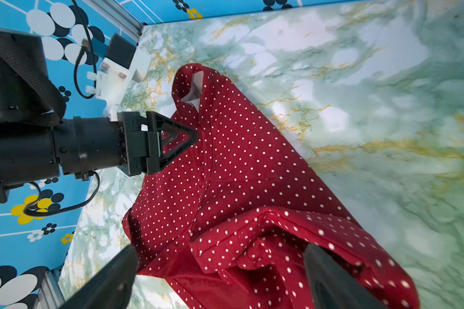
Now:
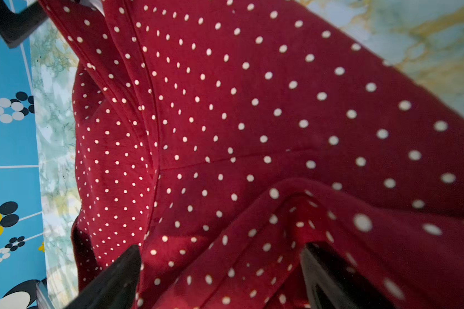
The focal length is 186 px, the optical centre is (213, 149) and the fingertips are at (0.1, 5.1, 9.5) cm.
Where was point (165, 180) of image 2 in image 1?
[211, 186]
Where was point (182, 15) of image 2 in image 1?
[234, 121]
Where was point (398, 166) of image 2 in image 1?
[299, 190]
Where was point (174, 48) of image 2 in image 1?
[227, 131]
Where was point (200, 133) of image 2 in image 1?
[233, 168]
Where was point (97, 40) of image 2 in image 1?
[191, 119]
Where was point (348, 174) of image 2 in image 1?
[284, 189]
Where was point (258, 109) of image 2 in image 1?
[258, 163]
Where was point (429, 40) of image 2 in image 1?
[317, 153]
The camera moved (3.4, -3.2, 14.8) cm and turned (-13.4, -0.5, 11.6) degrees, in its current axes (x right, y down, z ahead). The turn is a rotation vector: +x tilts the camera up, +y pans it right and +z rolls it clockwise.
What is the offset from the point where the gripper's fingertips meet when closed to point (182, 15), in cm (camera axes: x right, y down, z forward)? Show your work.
Match in image 1: (234, 121)
Lens distortion: small, but non-square pixels can throw off triangulation
Depth ≈ 13.3 cm
Right of the camera ≈ -2.3 cm
Down from the camera ≈ -8.9 cm
Offset = (right, down, depth) - fingertips = (-2.3, -8.9, 13.3) - (0.1, 5.1, 9.5) = (-2.4, -14.0, 3.8) cm
If I closed now, would that point be between the fingertips? no
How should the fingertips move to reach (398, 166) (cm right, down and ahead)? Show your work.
Match in image 1: (299, 190)
Lens distortion: small
Corrected for the turn = (299, 190) rotated by (13.4, 0.5, -11.6) degrees = (302, 128)
Parallax in x = 302 - 398 = -96 px
Pixels from centre = 302 - 213 = 89 px
Depth = (focal length · move right - pixels from centre · move ahead) / parallax = (186 · 3.4 - 89 · 14.8) / (-96) = (632.4 - 1317.2) / (-96) = -684.8 / (-96) = 7.1 cm
Right of the camera = (x - centre x) · depth / focal length = (398 - 213) · 7.1 / 186 = 7.1 cm
Down from the camera = (y - centre y) · depth / focal length = (166 - 149) · 7.1 / 186 = 0.6 cm
Offset = (right, down, depth) - fingertips = (7.1, 0.6, 7.1) - (0.1, 5.1, 9.5) = (7.0, -4.5, -2.4) cm
If I closed now, would that point be between the fingertips? no
